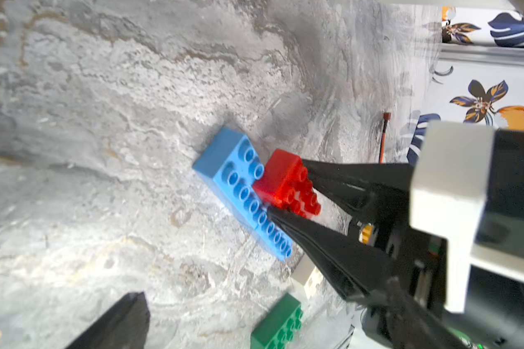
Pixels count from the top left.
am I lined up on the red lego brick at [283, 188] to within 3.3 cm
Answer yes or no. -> yes
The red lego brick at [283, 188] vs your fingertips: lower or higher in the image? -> The red lego brick at [283, 188] is higher in the image.
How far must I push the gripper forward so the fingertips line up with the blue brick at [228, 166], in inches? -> 2.9 in ahead.
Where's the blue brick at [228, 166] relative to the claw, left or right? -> For the blue brick at [228, 166], it's left.
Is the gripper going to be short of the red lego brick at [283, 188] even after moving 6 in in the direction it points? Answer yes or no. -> no
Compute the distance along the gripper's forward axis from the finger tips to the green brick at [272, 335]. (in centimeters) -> Around 10.3 cm to go.
